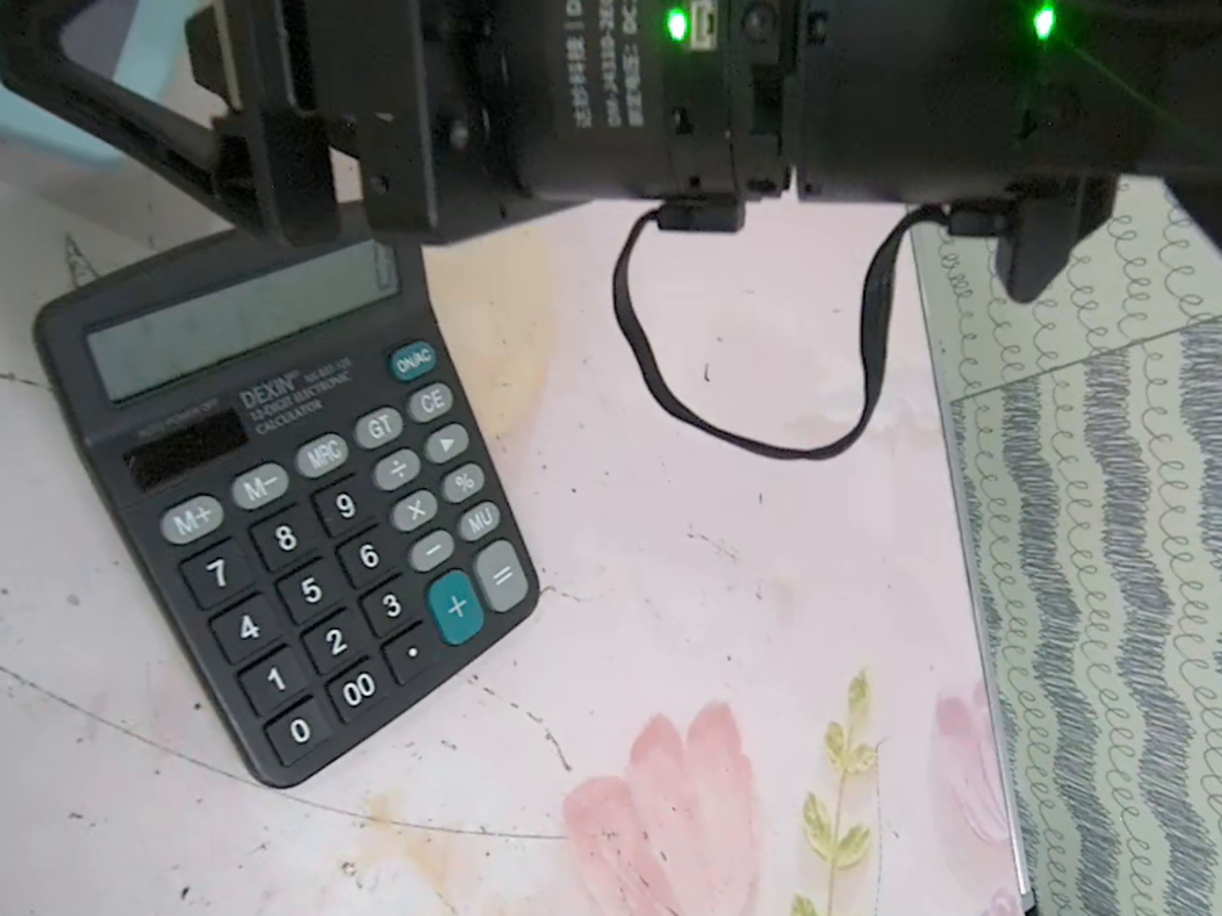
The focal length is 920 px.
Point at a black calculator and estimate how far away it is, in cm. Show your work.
Pixel: (258, 388)
Opposite edges: (135, 558), (471, 414)
Size in the image = √((471 − 135)² + (558 − 414)²) = 366 px
Real size ≈ 11.6 cm
Depth = focal length × real size / size in the image = 920 × 11.6 / 366 = 29.2 cm
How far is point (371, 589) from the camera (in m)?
0.301
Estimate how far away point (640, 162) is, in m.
0.171
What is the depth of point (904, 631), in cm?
50.5
